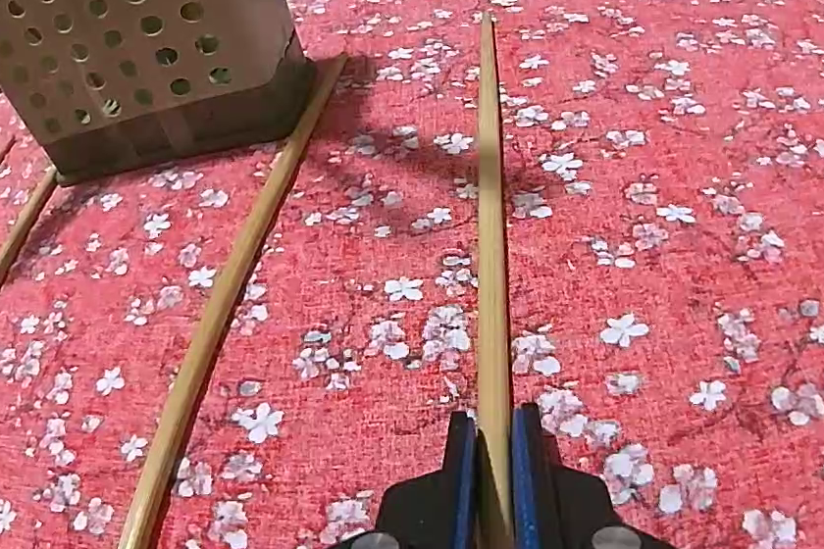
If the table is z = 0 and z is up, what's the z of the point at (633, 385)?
about 0.0 inches
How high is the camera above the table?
about 4.9 inches
